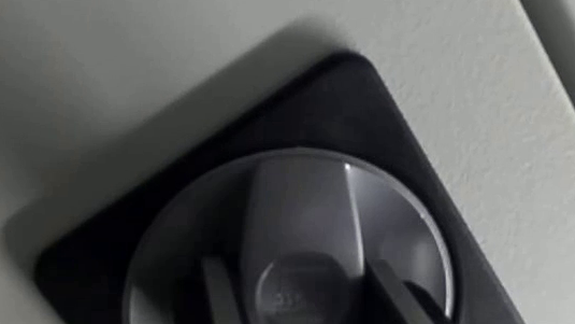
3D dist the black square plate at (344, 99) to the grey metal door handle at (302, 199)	0.022 metres
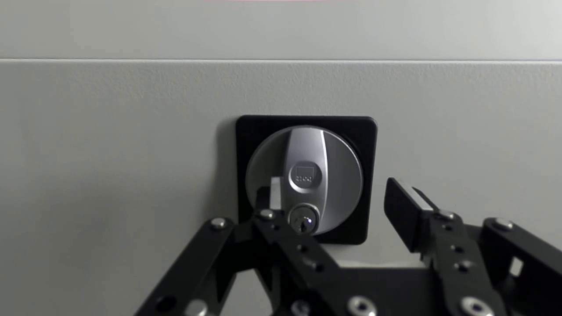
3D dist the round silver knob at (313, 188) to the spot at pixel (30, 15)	0.243 metres
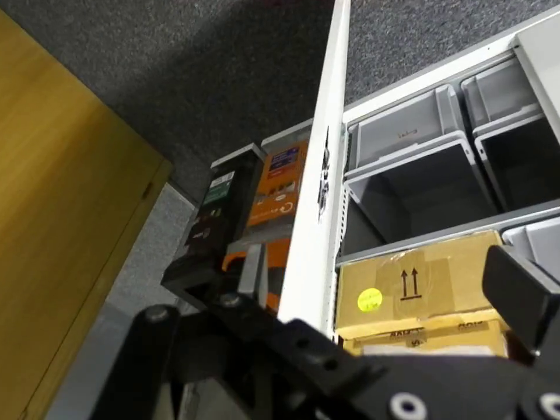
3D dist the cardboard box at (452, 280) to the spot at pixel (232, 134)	1.250 metres
